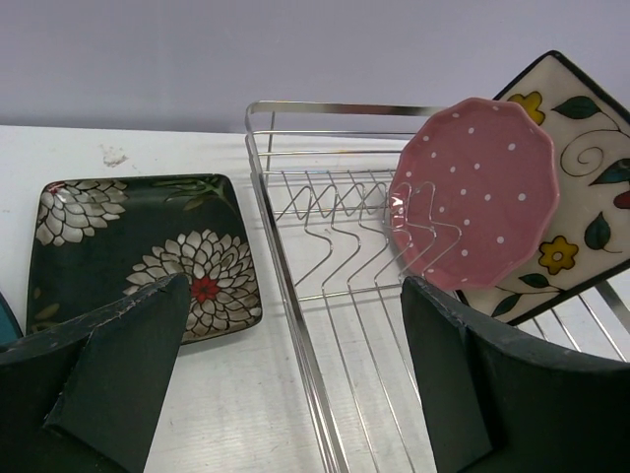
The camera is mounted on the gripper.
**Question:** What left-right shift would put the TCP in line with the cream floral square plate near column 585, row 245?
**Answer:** 243 mm right.

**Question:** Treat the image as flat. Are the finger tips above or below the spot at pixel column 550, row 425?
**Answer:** Above.

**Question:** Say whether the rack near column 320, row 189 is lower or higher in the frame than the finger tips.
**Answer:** Higher.

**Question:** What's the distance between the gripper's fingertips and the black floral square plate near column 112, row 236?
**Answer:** Roughly 306 mm.

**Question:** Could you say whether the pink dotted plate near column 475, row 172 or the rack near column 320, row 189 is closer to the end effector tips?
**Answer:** The pink dotted plate.

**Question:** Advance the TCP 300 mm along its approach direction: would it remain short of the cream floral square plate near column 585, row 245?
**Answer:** Nope.

